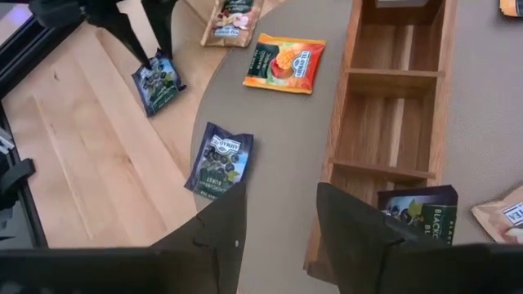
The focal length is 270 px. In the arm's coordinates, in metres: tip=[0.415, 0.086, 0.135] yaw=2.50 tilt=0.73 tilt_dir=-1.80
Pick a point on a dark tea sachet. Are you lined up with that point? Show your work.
Dark tea sachet: at (423, 207)
Spot straight below the gripper: (323, 212)
Gap right in the picture ~ 0.068 m
Gap up in the picture ~ -0.002 m
Picture right, in the arm's axes = (cos(yaw), sin(yaw)) = (cos(2.50), sin(2.50)) = (-0.801, 0.598)
Picture up, in the arm's axes = (-sin(yaw), cos(yaw)) = (-0.598, -0.801)
Move = gap right * picture right + gap up * picture up = 0.068 * (-0.801, 0.598) + (-0.002) * (-0.598, -0.801) = (-0.053, 0.042) m
New position = tip + move = (0.415, 0.086) + (-0.053, 0.042) = (0.362, 0.128) m
Distance to move = sqrt((-0.053)**2 + 0.042**2) = 0.068 m
Lined up (within 0.02 m)? 0.068 >= 0.02, so no
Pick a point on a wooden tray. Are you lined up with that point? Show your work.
Wooden tray: at (387, 131)
Spot straight below the gripper: (323, 212)
Gap right in the picture ~ 0.060 m
Gap up in the picture ~ 0.066 m
Picture right, in the arm's axes = (cos(yaw), sin(yaw)) = (cos(2.50), sin(2.50)) = (-0.801, 0.598)
Picture up, in the arm's axes = (-sin(yaw), cos(yaw)) = (-0.598, -0.801)
Move = gap right * picture right + gap up * picture up = 0.060 * (-0.801, 0.598) + 0.066 * (-0.598, -0.801) = (-0.088, -0.017) m
New position = tip + move = (0.415, 0.086) + (-0.088, -0.017) = (0.327, 0.069) m
Distance to move = sqrt((-0.088)**2 + (-0.017)**2) = 0.090 m
Lined up (within 0.02 m)? 0.090 >= 0.02, so no
